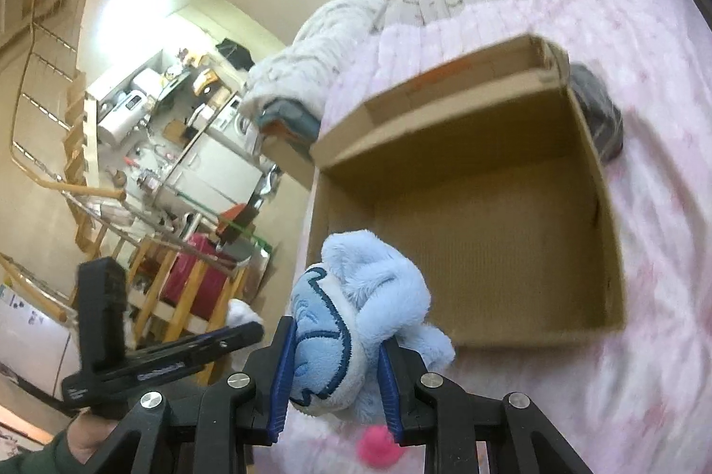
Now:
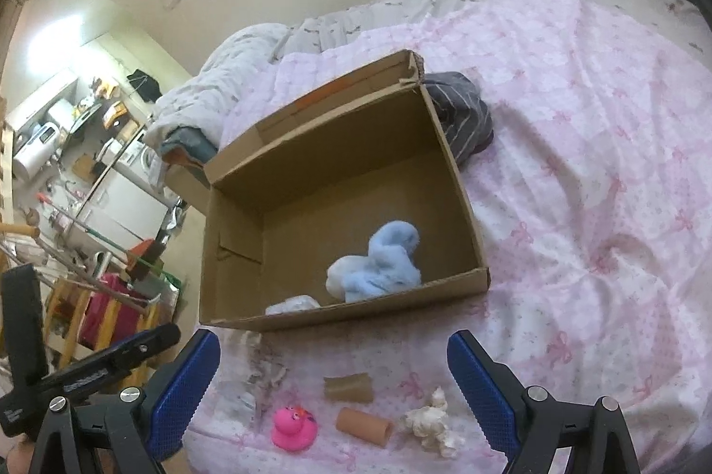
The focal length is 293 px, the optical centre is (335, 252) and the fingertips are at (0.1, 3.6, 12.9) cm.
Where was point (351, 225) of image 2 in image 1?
[473, 230]
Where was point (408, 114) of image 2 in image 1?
[546, 116]
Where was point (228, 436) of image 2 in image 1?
[311, 436]
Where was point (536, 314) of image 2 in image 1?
[647, 371]
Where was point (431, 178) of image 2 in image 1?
[563, 191]
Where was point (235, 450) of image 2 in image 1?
[315, 451]
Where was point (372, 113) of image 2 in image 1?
[508, 110]
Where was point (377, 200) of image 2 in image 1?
[503, 206]
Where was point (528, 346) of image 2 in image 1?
[631, 405]
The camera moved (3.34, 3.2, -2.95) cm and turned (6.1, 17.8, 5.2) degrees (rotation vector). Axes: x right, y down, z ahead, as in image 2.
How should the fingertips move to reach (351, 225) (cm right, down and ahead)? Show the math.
Match in image 1: (473, 230)
Lens distortion: too large to triangulate
Depth by eye: about 34.4 cm
Right of the camera = (x - centre x) * depth / focal length = (351 - 335) * 34.4 / 293 = 1.9 cm
Down from the camera = (y - centre y) * depth / focal length = (225 - 252) * 34.4 / 293 = -3.2 cm
Offset = (right, down, depth) - fingertips = (1.9, -3.2, 34.4) - (0.1, 3.6, 12.9) = (1.8, -6.8, 21.5) cm
Between the fingers? no
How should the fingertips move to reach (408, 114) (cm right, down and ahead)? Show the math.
Match in image 1: (546, 116)
Lens distortion: too large to triangulate
Depth by eye: about 26.4 cm
Right of the camera: about 7.3 cm
Down from the camera: about -13.8 cm
Offset = (right, down, depth) - fingertips = (7.3, -13.8, 26.4) - (0.1, 3.6, 12.9) = (7.2, -17.4, 13.5) cm
Between the fingers? no
